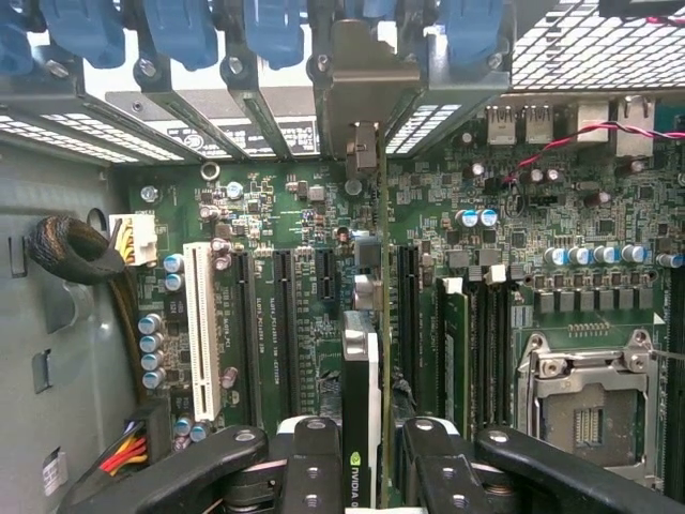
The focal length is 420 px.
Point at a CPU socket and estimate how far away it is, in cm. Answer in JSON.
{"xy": [588, 402], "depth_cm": 22.0}
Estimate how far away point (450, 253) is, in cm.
21.1
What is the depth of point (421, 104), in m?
0.113
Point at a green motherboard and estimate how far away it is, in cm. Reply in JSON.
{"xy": [268, 198], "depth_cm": 20.9}
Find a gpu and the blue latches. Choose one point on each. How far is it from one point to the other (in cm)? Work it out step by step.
Gpu: pixel (361, 369), depth ≈ 12.6 cm
Blue latches: pixel (192, 32), depth ≈ 8.5 cm
Gap across the image ≈ 8.7 cm
Depth gap = 12.6 - 8.5 = 4.1 cm
Straight-line distance = √(gap across the image² + depth gap²) = √(8.7² + 4.1²) = 9.6 cm
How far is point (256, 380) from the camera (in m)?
0.214
